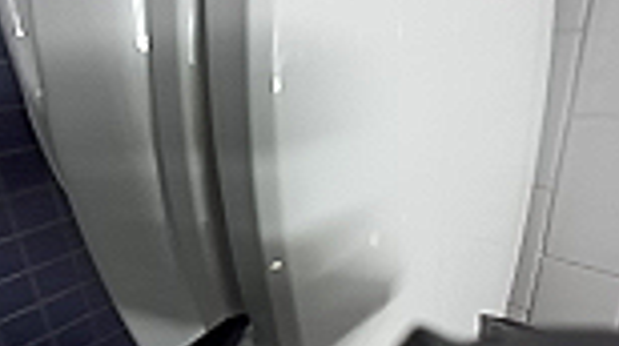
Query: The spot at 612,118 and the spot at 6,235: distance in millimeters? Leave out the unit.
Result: 680
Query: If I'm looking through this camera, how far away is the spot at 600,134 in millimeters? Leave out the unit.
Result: 356
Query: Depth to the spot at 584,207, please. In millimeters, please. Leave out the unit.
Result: 376
